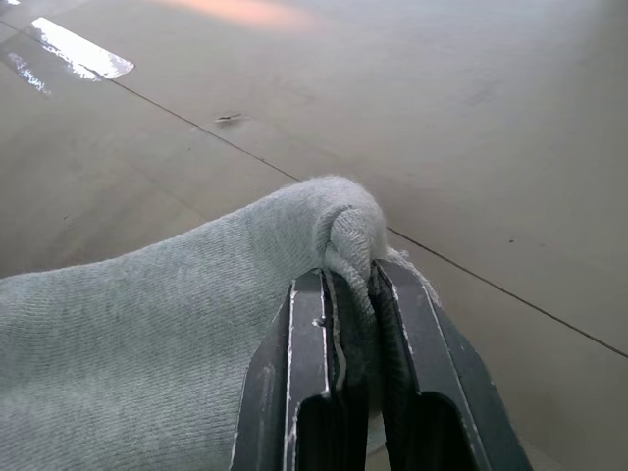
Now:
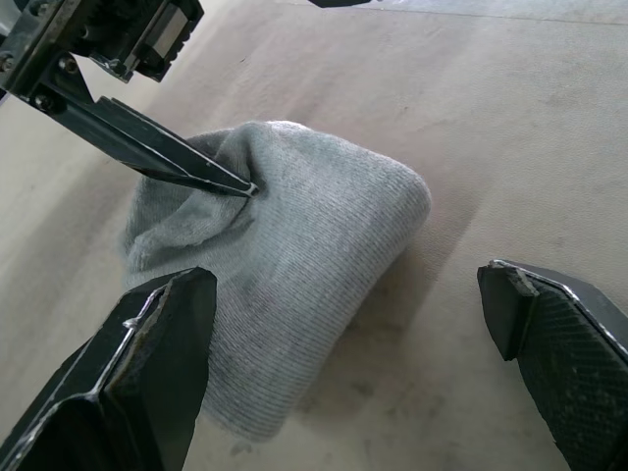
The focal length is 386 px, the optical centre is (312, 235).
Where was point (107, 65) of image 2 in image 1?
out of view
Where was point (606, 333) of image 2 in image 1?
on the gripper
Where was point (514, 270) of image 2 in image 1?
on the gripper
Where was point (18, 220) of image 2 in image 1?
out of view
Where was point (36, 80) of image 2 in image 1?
moved
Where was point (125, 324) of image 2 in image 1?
on the gripper
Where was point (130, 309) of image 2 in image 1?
on the gripper
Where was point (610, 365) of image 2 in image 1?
on the gripper
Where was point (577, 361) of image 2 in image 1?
on the gripper
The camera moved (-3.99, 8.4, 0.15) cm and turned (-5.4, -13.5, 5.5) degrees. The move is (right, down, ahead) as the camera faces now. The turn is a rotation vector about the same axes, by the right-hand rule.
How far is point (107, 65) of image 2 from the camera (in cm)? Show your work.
Match in image 1: out of view, so can't triangulate
Depth by eye ≈ 13.6 cm
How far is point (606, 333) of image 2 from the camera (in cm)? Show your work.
Match in image 1: it moves with the camera, so can't triangulate
Depth by eye ≈ 6.1 cm
